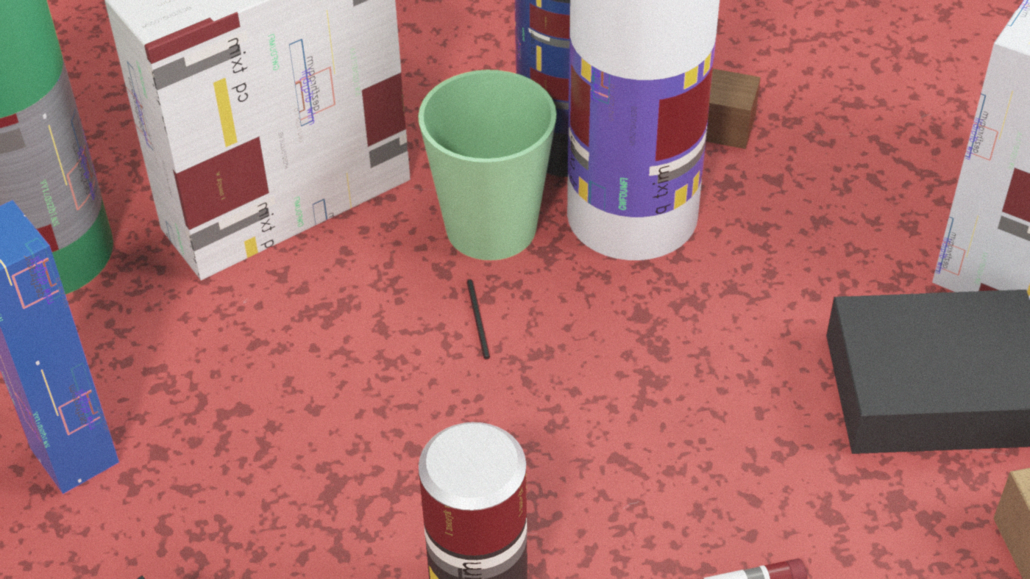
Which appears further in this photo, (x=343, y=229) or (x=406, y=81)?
(x=406, y=81)

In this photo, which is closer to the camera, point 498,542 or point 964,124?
point 498,542

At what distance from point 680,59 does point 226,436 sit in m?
0.351

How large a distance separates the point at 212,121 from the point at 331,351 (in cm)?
16.1

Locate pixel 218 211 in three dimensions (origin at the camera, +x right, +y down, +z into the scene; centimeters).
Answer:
(-18.7, -5.0, 104.8)

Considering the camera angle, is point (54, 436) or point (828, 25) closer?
point (54, 436)

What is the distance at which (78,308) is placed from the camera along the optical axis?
106.4cm

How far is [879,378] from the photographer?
967mm

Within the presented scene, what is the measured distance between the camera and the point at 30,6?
0.930 meters

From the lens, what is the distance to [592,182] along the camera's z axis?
3.440 ft

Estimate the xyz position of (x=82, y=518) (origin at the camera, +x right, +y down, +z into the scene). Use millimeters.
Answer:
(-250, 132, 955)

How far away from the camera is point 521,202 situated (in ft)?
3.435

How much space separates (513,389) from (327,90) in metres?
0.221

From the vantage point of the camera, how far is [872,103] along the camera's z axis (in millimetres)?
1186

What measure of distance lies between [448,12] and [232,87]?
1.016 ft

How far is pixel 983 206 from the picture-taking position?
1.003 m

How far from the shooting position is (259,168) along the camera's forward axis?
3.430ft
